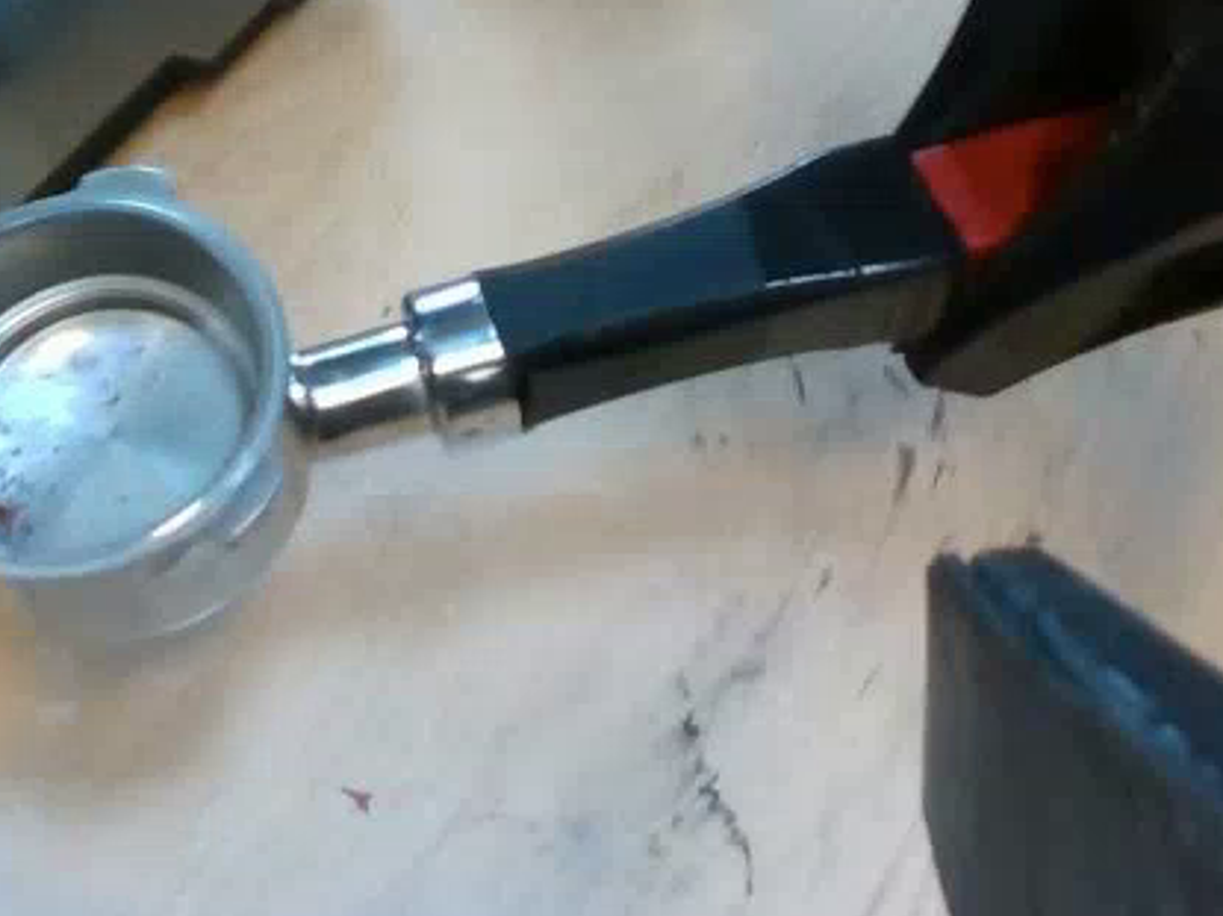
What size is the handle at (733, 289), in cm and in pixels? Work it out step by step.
Physical size ≈ 7.0 cm
Endpoints: (508, 361), (946, 222)
Size in pixels = sqrt((946 - 508)^2 + (361 - 222)^2) = 460 px
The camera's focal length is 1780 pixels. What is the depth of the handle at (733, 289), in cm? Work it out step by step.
Distance = focal length * physical size / size in pixels = 1780 * 7.0 / 460 = 27.1 cm
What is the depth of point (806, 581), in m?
0.34
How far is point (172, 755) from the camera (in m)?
0.31
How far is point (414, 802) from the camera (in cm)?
30.7
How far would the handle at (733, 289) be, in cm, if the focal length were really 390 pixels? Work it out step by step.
Distance = focal length * physical size / size in pixels = 390 * 7.0 / 460 = 5.9 cm
